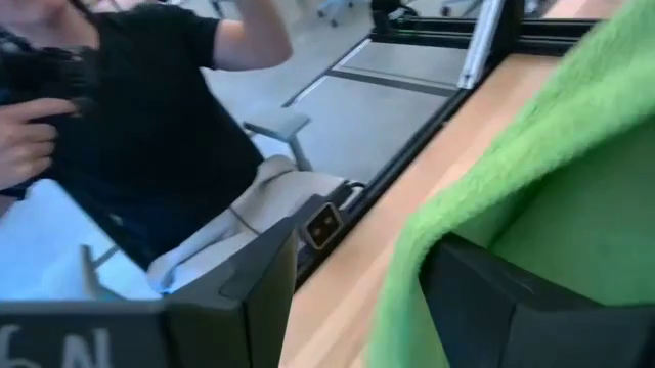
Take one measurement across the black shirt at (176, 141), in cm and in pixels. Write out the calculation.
Real span ≈ 39.4 cm
Edge pixels: (97, 59), (233, 200)
Span in the image = √((233 − 97)² + (200 − 59)²) = 196 px
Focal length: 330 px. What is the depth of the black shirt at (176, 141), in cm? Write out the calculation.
Depth = focal length × real span / span in the image = 330 × 39.4 / 196 = 66.3 cm
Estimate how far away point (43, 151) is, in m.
0.372
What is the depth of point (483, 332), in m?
0.069
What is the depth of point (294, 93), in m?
2.187
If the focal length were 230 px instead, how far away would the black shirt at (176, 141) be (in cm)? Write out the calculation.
Depth = focal length × real span / span in the image = 230 × 39.4 / 196 = 46.2 cm
